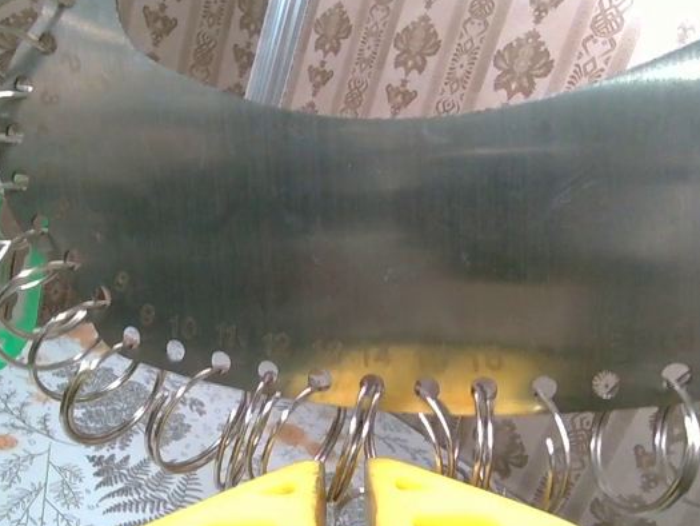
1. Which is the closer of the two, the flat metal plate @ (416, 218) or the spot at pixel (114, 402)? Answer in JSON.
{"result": "flat metal plate @ (416, 218)"}
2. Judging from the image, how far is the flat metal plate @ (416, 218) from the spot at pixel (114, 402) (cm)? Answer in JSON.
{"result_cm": 48.9}
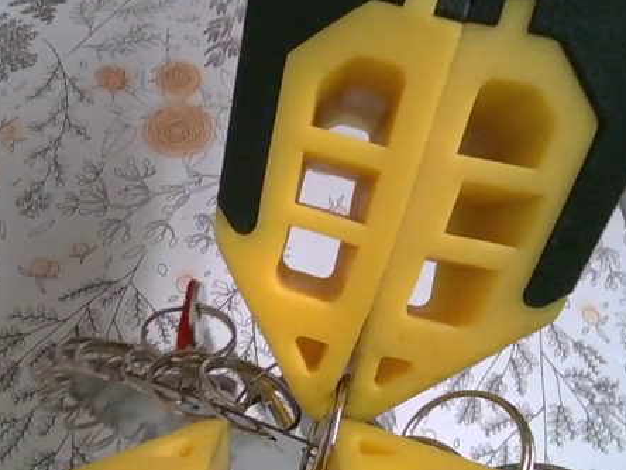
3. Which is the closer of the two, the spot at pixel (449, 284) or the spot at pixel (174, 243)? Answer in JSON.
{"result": "spot at pixel (449, 284)"}
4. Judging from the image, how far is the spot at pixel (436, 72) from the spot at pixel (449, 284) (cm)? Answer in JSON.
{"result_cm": 3.5}
